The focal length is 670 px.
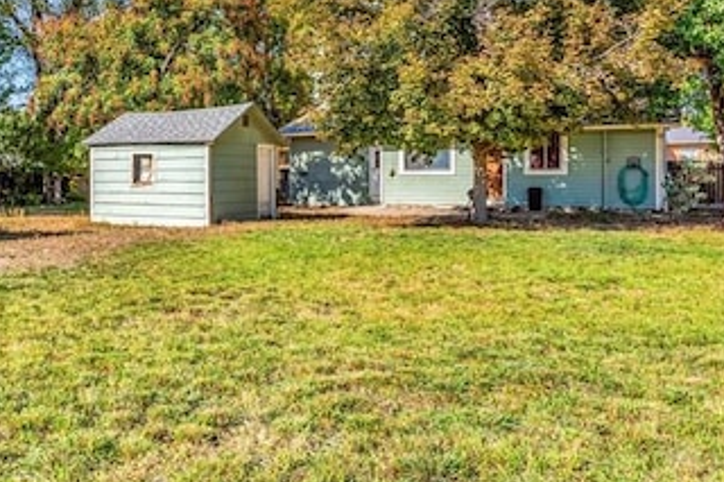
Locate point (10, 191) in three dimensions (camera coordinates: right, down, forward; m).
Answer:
(-11.81, -1.66, 21.09)

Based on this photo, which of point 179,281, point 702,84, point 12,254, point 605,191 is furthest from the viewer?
point 605,191

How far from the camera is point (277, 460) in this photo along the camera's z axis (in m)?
3.21

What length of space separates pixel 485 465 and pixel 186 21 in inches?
816

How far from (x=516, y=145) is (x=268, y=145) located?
6.18 meters

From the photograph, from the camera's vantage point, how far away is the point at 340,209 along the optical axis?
19636 millimetres

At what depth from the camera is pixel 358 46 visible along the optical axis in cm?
1270

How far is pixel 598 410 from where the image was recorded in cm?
403

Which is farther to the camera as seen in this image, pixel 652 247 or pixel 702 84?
pixel 702 84

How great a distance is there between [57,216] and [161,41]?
729 cm

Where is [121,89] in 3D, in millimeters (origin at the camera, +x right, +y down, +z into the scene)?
(-7839, -4925, 20574)

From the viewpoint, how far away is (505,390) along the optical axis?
4.32 metres

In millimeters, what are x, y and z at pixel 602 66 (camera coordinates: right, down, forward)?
(4239, -3165, 12404)

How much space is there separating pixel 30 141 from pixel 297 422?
67.1ft

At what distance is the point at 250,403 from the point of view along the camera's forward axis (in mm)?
3912

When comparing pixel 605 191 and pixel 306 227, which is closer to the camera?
pixel 306 227

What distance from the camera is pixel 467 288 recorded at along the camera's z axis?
7563mm

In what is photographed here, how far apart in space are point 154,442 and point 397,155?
55.6 ft

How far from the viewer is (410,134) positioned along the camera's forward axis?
41.3ft

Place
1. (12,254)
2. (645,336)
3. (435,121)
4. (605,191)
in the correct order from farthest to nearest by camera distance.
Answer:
(605,191)
(435,121)
(12,254)
(645,336)

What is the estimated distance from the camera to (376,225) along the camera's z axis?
1443 centimetres

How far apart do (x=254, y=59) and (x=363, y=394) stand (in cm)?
2011

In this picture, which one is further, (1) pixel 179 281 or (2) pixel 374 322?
(1) pixel 179 281
